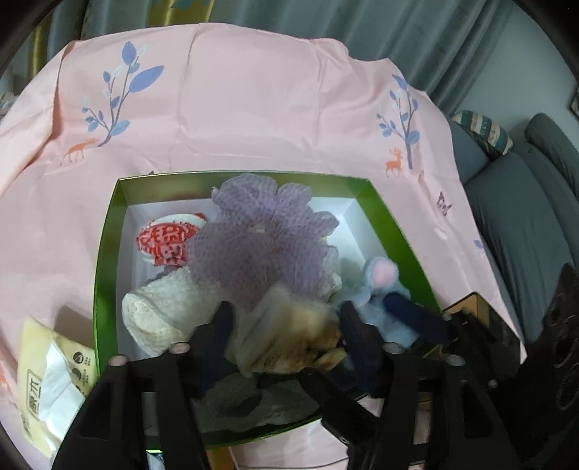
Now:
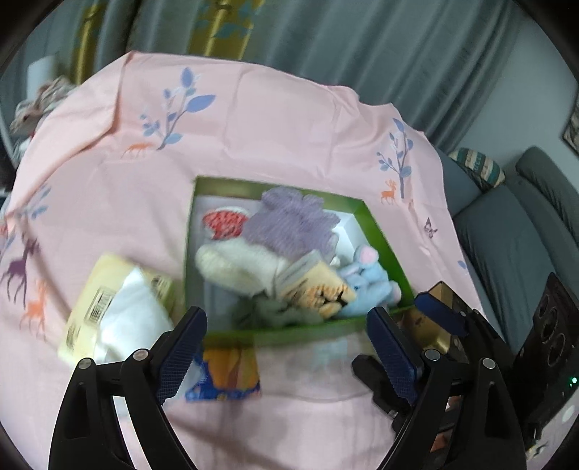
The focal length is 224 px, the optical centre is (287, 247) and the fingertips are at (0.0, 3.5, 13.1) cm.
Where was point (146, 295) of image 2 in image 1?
[67, 383]
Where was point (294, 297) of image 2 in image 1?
[265, 366]
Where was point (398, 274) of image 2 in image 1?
[423, 288]
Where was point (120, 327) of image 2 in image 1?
[56, 422]
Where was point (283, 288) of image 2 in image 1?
[245, 356]
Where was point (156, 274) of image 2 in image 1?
[77, 347]
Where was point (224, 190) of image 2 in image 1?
[167, 191]
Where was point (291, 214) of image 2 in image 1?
[258, 223]
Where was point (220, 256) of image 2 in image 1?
[153, 307]
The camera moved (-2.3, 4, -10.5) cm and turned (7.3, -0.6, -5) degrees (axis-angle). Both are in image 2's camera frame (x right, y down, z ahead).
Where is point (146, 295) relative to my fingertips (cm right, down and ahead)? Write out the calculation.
Match in image 1: (67, 383)
Lens distortion: too large to triangulate
Estimated depth: about 15.9 cm
Right of the camera: about -12.0 cm
Down from the camera: about 4.1 cm
Offset = (right, down, depth) - fingertips = (-12.0, 4.1, 15.9) - (0.0, 3.5, 13.1) = (-12.0, 0.6, 2.8) cm
Between the fingers? no
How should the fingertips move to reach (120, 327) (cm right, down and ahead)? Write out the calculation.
Match in image 1: (56, 422)
Lens distortion: too large to triangulate
Estimated depth: about 13.5 cm
Right of the camera: about -13.5 cm
Down from the camera: about 6.5 cm
Offset = (right, down, depth) - fingertips = (-13.5, 6.5, 13.5) - (0.0, 3.5, 13.1) = (-13.5, 3.0, 0.4) cm
Between the fingers? no
